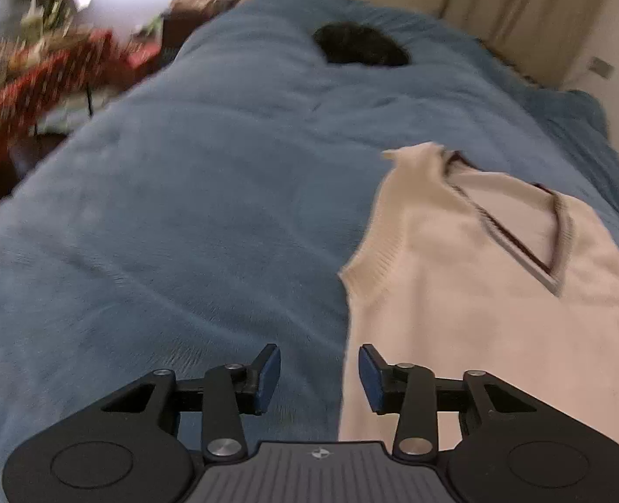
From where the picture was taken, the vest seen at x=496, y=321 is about 213 millimetres away.
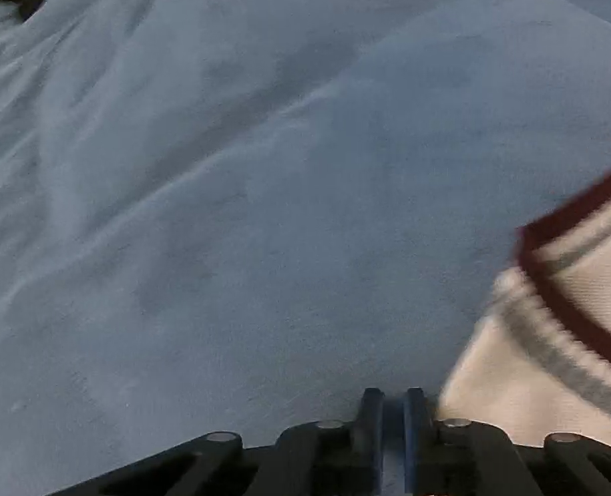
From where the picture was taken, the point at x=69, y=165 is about 292 millimetres away.
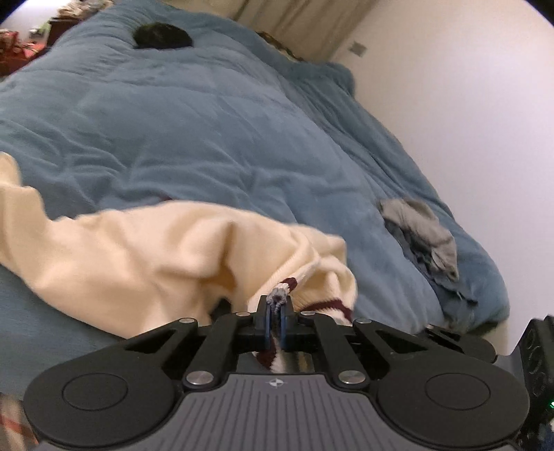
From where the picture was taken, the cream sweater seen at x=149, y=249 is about 176 millimetres away.
